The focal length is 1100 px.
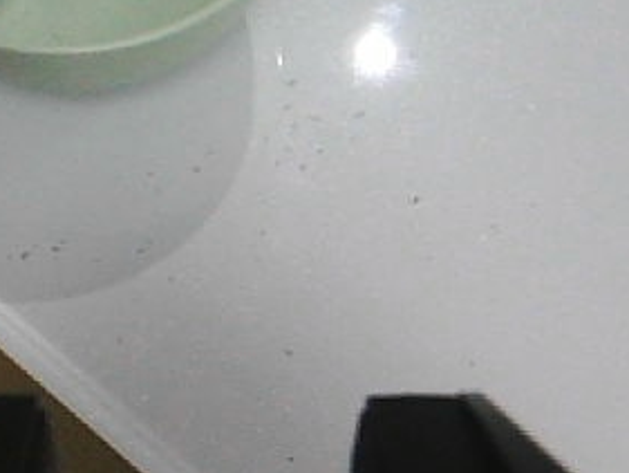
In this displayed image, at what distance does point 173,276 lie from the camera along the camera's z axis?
1.049ft

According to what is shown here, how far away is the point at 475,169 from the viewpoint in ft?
1.133

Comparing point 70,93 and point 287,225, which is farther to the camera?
point 287,225

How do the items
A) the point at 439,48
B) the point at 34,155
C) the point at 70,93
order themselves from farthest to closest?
the point at 439,48
the point at 34,155
the point at 70,93

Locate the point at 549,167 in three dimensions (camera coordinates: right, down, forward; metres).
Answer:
(0.071, -0.021, 0.349)

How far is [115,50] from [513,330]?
0.139 m

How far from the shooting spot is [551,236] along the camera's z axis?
0.339 metres

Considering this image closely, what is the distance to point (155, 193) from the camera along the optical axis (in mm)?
329

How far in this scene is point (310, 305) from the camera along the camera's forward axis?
0.321 metres

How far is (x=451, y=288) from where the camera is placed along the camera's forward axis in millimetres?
329

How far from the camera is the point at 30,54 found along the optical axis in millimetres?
275

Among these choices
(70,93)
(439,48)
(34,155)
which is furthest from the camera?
(439,48)

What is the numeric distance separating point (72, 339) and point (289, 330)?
62mm

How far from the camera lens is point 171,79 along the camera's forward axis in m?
0.344

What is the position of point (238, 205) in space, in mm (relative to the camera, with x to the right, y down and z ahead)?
(-23, -9, 331)

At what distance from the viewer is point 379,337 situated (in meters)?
0.320

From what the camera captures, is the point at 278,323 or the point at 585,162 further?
the point at 585,162

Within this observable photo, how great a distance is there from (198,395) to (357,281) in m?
0.058

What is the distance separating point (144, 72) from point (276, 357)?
0.088 meters

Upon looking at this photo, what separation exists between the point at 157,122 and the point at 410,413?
243 millimetres

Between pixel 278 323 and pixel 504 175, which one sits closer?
pixel 278 323

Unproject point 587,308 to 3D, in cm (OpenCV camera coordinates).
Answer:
(7.7, 2.0, 33.1)

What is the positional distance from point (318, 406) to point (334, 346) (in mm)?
18
